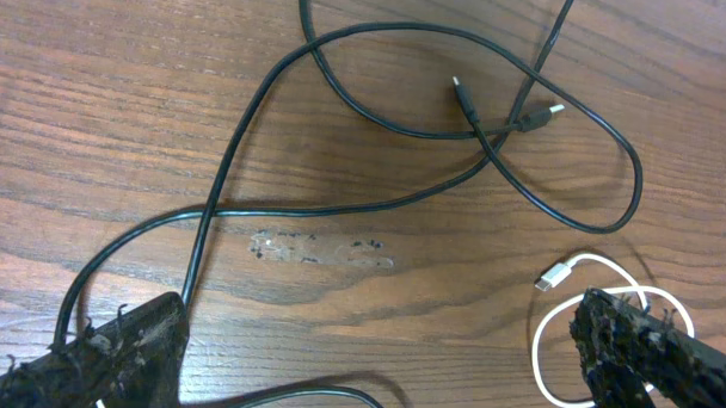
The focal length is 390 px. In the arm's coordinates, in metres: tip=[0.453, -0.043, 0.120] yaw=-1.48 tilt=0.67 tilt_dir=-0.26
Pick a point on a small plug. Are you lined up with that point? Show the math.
Small plug: pixel (535, 119)
Going straight down, the gripper lands at: (314, 296)
Gap right in the image ≈ 0.140 m
Gap up in the image ≈ 0.114 m
Image right, in the arm's axes = (cos(yaw), sin(yaw)) = (cos(-1.48), sin(-1.48)) = (0.091, -0.996)
Image up, in the arm's axes = (-sin(yaw), cos(yaw)) = (0.996, 0.091)
Move = gap right · image right + gap up · image up = 0.140 · (0.091, -0.996) + 0.114 · (0.996, 0.091) = (0.126, -0.129) m
Goal = tip + move = (0.453, -0.043) + (0.126, -0.129) = (0.579, -0.172) m
Distance to move = √(0.126² + (-0.129)²) = 0.180 m
Lined up (within 0.02 m)? 0.180 ≥ 0.02, so no
